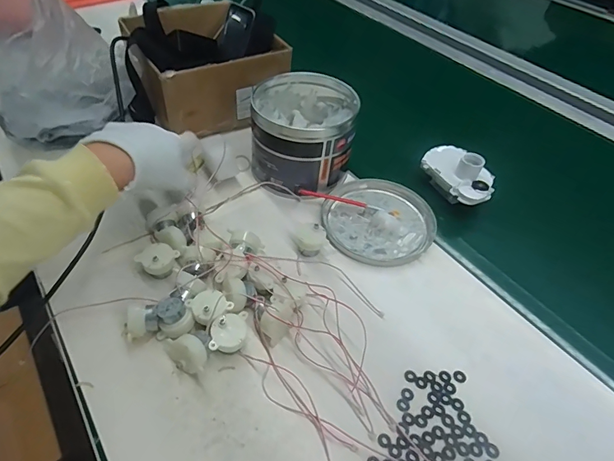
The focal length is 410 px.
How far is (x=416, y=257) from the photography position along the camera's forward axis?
18.42 inches

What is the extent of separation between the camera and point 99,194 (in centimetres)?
34.4

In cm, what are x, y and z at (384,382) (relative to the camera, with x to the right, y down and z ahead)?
(6.7, 13.3, 36.7)

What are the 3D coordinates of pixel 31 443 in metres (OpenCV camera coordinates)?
(-0.354, 0.273, 0.506)

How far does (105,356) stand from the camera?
0.358 m

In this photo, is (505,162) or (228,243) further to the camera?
(505,162)

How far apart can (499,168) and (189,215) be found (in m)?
0.741

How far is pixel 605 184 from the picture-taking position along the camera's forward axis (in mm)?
819

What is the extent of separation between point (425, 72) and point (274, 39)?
475mm

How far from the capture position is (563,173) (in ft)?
2.798

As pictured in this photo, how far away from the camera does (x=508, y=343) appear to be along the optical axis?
0.411 meters

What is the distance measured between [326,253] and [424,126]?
0.649 meters

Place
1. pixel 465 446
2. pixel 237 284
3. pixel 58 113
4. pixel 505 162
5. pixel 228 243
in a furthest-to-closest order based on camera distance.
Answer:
1. pixel 505 162
2. pixel 58 113
3. pixel 228 243
4. pixel 237 284
5. pixel 465 446

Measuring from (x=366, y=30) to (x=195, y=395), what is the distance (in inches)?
35.66

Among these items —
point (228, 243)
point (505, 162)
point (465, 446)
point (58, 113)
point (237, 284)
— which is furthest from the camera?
point (505, 162)

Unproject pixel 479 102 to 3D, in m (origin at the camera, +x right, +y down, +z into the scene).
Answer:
(0.370, -0.275, 0.913)

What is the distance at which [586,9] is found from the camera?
1.131 meters

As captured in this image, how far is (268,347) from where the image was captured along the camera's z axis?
0.379 m

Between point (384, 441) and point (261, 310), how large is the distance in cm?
14.7

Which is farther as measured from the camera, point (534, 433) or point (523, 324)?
point (523, 324)

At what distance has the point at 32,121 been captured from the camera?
50.3 cm

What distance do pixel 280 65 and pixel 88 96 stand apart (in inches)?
10.03

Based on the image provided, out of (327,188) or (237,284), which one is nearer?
(237,284)
